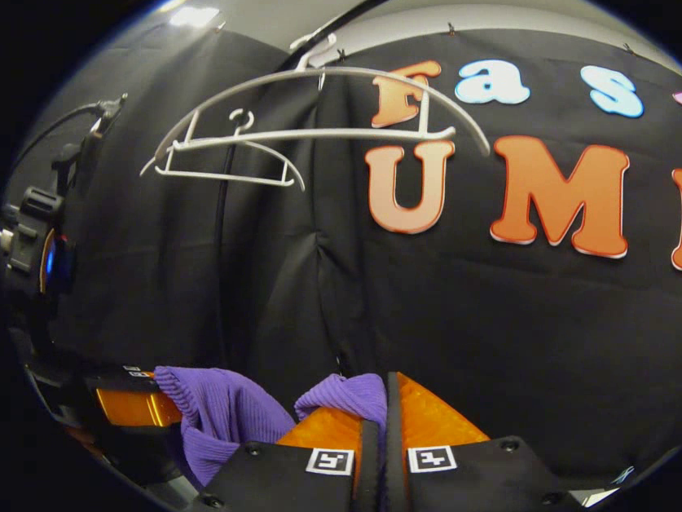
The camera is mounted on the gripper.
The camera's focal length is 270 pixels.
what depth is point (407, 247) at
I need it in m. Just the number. 0.796
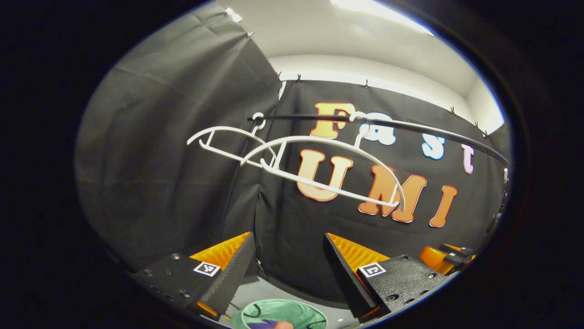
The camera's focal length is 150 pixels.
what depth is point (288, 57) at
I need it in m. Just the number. 1.849
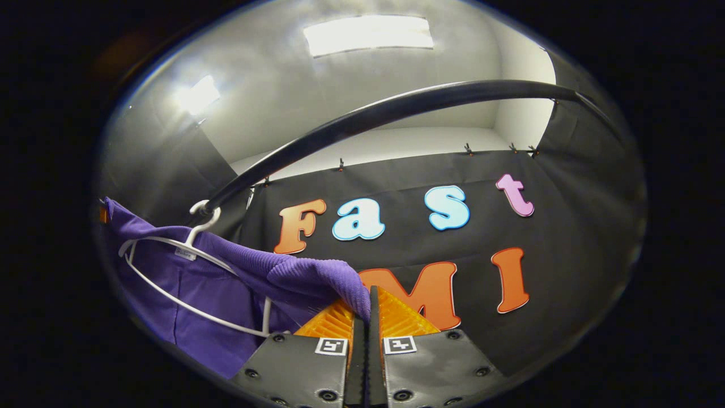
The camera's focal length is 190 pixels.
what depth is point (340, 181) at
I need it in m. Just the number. 0.920
